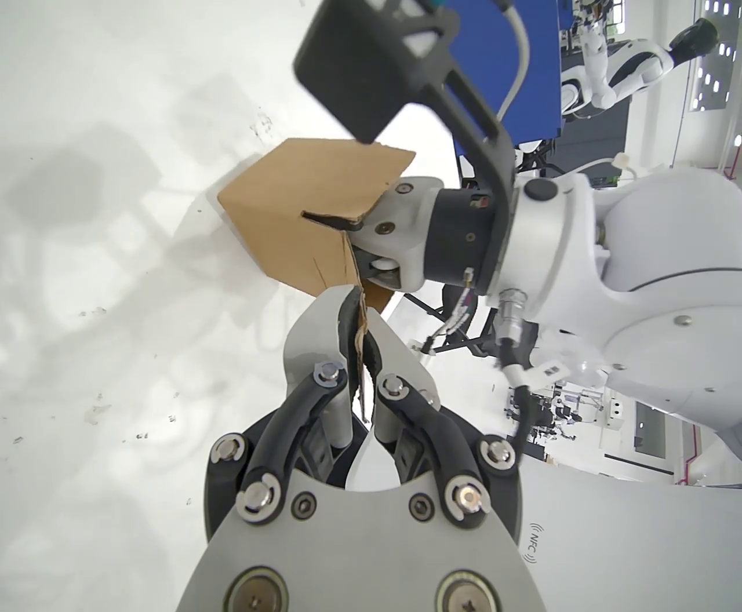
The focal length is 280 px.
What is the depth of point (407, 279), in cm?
16.5
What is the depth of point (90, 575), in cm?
16.3
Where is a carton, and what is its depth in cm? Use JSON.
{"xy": [296, 226], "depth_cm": 16.6}
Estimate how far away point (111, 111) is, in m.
0.151
